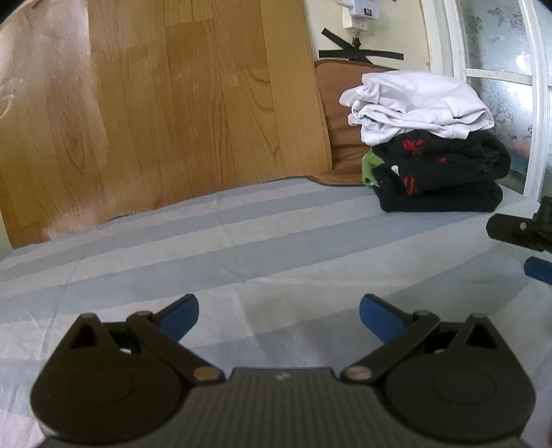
Does the point at column 209, row 261 appear closer to the camera than the brown cushion at column 336, row 114 in this picture? yes
Which of the wooden board at column 173, row 103 and the point at column 173, row 275 is at the greater distance from the camera? the wooden board at column 173, row 103
Need the farther of the point at column 341, row 331 and the striped sheet at column 242, row 248 from the camera. the striped sheet at column 242, row 248
The wooden board at column 173, row 103 and the white garment at column 414, row 100: distance? (Unit: mm) about 397 millimeters
What is the distance between the camera and the white garment at column 414, row 100? (Unit: mm) about 299 millimeters
Please tell me whether the point at column 257, row 299 or the point at column 217, row 70 is farther from the camera. the point at column 217, row 70
Depth to the point at column 150, row 57, please. (Unit: mm) about 328 millimeters
